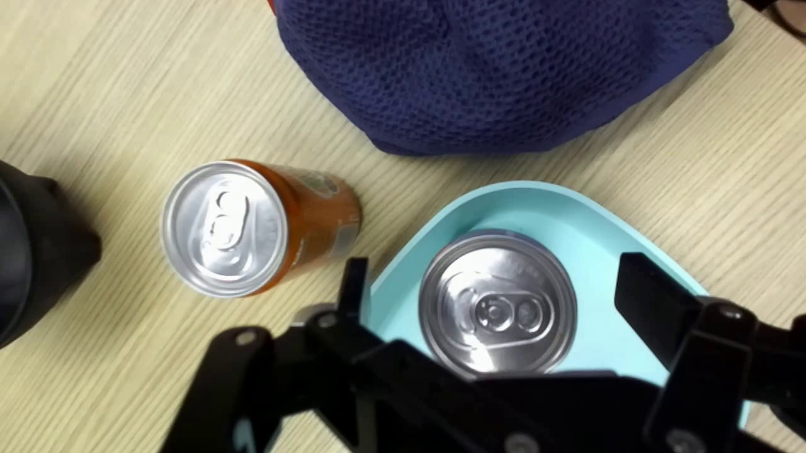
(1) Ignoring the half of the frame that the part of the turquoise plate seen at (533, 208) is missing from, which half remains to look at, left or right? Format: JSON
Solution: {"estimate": "right"}
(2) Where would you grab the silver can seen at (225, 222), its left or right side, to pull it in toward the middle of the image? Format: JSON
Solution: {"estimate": "right"}
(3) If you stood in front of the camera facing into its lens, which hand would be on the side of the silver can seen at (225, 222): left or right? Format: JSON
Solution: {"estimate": "right"}
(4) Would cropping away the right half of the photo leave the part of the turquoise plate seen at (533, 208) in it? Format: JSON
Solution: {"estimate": "no"}
